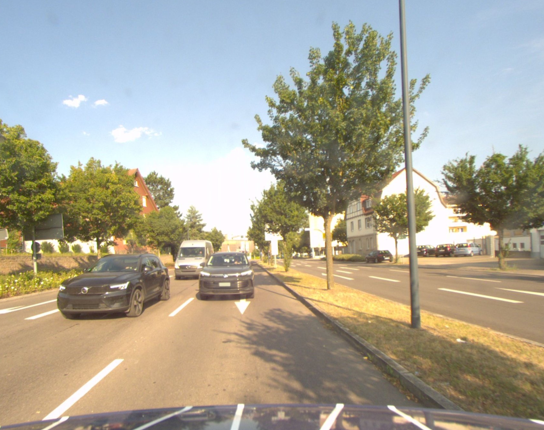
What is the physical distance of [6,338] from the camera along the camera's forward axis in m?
5.36

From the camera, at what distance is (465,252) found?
32.8 meters

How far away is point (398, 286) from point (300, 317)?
23.4ft

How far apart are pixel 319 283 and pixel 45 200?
13.3m

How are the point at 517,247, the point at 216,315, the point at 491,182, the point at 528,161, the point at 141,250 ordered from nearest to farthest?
the point at 216,315 < the point at 528,161 < the point at 491,182 < the point at 141,250 < the point at 517,247

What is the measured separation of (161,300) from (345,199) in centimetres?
664

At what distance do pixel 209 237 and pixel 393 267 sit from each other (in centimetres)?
3644

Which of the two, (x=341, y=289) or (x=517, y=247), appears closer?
(x=341, y=289)

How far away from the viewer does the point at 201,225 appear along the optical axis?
58045mm

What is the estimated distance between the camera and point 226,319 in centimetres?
703

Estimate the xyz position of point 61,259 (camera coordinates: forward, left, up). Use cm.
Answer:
(2546, 2001, -409)

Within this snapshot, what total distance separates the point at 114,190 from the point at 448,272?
22.8 metres

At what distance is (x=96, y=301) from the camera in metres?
6.11

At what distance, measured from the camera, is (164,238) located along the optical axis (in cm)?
3044

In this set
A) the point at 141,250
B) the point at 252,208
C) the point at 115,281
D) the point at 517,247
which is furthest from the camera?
the point at 517,247

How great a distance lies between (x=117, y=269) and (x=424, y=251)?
1455 inches

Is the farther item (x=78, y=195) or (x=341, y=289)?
(x=78, y=195)

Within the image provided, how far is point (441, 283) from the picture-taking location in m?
13.8

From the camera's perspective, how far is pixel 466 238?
81.5 meters

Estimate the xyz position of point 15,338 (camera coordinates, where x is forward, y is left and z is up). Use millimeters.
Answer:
(5419, 5515, -2593)

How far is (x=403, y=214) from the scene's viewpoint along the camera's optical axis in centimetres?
3254

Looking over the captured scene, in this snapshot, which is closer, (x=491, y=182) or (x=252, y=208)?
(x=491, y=182)

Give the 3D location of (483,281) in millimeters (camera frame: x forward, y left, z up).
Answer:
(14270, -9578, -3139)
